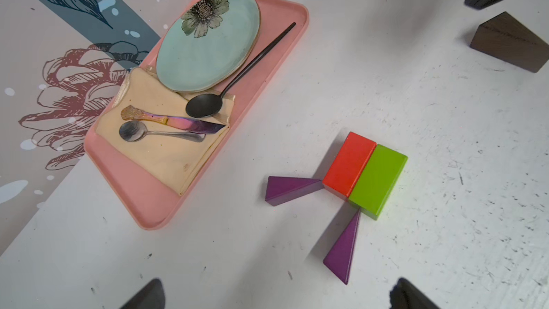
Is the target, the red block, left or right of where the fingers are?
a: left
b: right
b

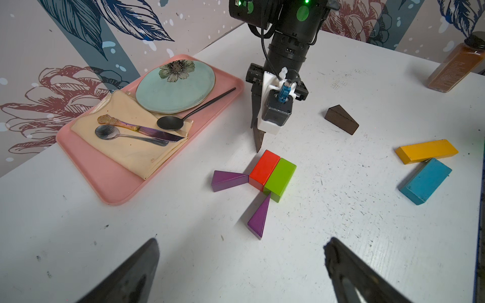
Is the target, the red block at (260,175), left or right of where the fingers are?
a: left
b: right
b

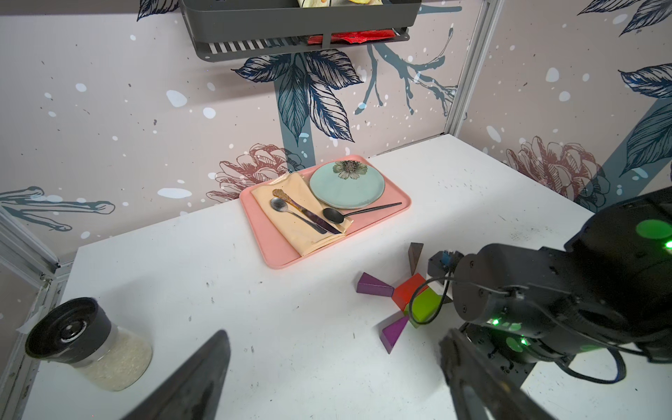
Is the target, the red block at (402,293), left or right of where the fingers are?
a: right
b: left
a

